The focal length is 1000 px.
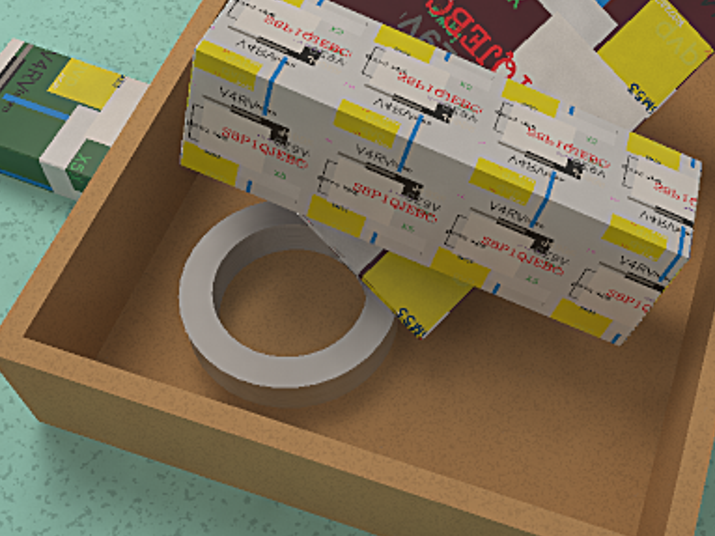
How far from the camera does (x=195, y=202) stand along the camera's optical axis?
558 millimetres

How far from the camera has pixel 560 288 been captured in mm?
447

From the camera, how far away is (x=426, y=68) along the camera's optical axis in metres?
0.445

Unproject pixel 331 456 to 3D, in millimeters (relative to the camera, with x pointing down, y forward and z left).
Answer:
(76, 404, 11)

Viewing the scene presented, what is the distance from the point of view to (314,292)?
528 millimetres

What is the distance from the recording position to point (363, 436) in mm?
485

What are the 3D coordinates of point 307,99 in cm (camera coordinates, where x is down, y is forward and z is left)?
(-6.8, 41.6, 2.0)

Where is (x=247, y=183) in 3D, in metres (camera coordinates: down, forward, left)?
(-0.038, 0.463, 0.049)

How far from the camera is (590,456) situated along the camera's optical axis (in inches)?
18.75

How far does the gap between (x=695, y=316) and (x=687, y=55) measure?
0.434 feet

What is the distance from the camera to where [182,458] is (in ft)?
1.528

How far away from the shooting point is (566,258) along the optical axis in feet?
1.419

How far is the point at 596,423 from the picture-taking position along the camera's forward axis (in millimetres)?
485

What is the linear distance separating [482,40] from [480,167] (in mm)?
108
